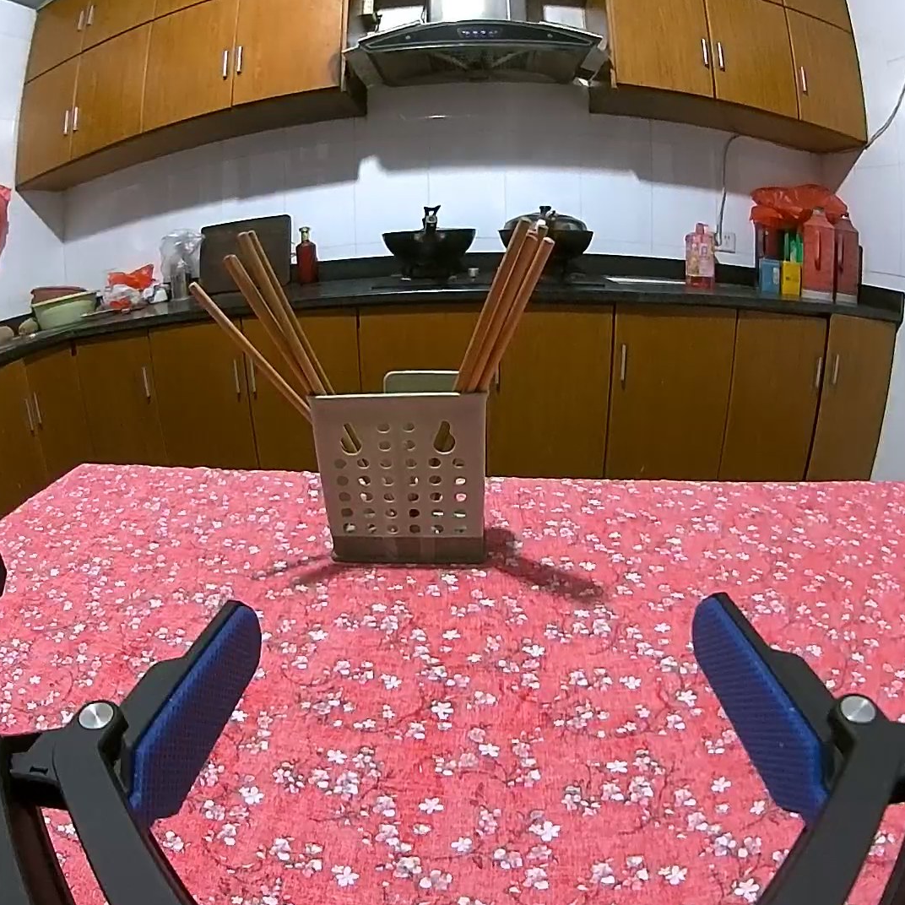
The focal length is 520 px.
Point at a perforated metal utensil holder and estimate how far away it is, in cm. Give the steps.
Position in the image: (401, 500)
Opposite edges: (321, 477), (485, 477)
Size in the image = 485 - 321 = 164 px
True size ≈ 12.8 cm
Depth = focal length × true size / size in the image = 520 × 12.8 / 164 = 40.6 cm
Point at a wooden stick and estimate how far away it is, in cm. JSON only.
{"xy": [480, 344], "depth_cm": 34.0}
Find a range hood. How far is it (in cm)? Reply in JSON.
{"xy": [476, 31], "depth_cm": 126.2}
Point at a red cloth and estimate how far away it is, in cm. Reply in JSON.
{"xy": [500, 770], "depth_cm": 23.4}
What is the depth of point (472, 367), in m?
0.35
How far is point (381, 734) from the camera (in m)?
0.26
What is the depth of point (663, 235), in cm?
190.7
